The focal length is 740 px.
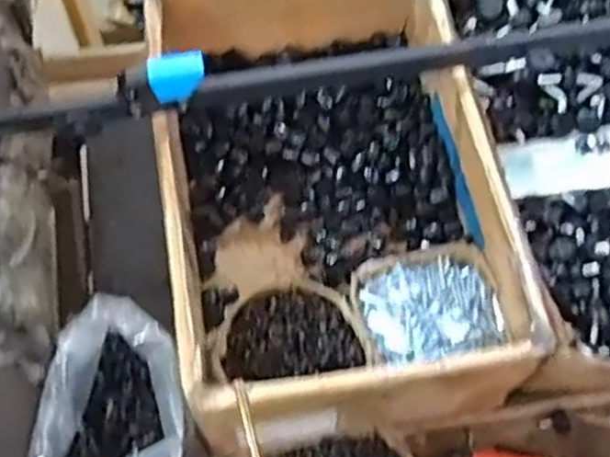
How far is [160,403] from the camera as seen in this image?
2.247ft

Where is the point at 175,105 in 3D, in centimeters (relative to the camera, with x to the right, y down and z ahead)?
(-13.2, -12.6, 76.3)

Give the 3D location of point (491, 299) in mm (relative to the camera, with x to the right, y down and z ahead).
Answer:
(201, 76, 783)

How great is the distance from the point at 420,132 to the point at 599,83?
224mm

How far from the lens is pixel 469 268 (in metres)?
0.792

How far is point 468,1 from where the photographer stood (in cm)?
94.3

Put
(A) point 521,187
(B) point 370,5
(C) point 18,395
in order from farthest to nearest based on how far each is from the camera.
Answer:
(B) point 370,5 > (A) point 521,187 > (C) point 18,395

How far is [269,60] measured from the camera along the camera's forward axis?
0.984 meters

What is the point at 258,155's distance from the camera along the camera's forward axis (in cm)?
92.3

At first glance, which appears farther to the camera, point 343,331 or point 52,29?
point 52,29

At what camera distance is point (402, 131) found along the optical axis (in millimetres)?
914

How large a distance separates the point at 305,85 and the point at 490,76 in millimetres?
229

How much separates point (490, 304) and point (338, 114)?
1.038ft

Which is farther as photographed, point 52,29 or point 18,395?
point 52,29

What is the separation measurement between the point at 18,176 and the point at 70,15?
78.1cm

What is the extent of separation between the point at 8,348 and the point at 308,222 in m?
0.382

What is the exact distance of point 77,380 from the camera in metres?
0.693

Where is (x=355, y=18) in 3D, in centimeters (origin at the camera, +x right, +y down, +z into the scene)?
(6.7, -27.3, 97.4)

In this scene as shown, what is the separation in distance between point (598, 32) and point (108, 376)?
694mm

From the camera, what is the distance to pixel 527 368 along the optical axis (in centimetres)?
68.8

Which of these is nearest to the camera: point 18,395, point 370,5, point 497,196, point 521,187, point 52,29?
point 18,395

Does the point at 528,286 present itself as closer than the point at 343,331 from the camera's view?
Yes

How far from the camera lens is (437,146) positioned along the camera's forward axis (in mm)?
910
